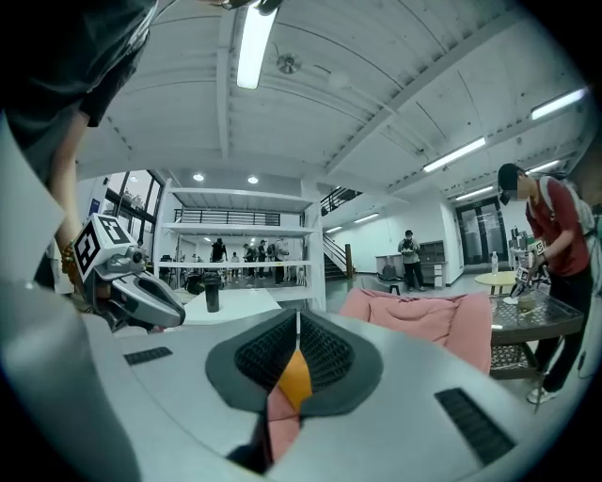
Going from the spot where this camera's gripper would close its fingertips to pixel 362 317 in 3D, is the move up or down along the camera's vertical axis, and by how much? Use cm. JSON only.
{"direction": "down", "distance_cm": 33.3}

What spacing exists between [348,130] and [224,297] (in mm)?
2800

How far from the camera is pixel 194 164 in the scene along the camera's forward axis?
82.78 inches

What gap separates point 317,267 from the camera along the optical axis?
2306 millimetres

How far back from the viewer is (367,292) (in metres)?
0.725

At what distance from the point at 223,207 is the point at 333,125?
7.179 feet

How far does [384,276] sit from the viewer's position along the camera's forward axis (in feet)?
13.911

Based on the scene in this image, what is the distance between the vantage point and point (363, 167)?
291.3 centimetres

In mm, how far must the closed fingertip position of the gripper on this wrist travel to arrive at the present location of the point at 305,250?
2421

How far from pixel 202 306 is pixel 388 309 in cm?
107.0

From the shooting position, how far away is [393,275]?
13.263ft

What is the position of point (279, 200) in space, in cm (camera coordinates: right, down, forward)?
(-28.0, -55.4, 200.1)

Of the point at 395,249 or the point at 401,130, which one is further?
the point at 395,249

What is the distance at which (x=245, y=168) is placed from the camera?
2486 millimetres

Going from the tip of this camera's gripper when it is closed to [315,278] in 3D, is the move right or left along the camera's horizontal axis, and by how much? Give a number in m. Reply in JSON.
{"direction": "right", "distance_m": 0.272}

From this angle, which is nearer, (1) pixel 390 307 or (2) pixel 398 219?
(1) pixel 390 307

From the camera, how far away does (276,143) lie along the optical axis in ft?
7.324

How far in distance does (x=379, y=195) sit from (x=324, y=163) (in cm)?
200.8

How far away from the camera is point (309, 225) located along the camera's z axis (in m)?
2.404

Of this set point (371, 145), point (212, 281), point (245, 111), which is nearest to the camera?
point (212, 281)

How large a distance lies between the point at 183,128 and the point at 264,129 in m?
1.315

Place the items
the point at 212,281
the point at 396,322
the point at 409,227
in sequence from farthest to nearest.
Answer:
the point at 409,227 → the point at 212,281 → the point at 396,322

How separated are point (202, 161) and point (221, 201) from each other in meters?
1.062

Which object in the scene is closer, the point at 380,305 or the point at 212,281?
the point at 380,305

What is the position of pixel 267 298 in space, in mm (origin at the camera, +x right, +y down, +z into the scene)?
(-248, 463, 1055)

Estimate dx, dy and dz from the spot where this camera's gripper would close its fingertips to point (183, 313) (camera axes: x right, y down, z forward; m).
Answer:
(-0.151, 0.048, 0.045)

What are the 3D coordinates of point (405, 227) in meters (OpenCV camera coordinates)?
(3.758, -0.433, 4.363)
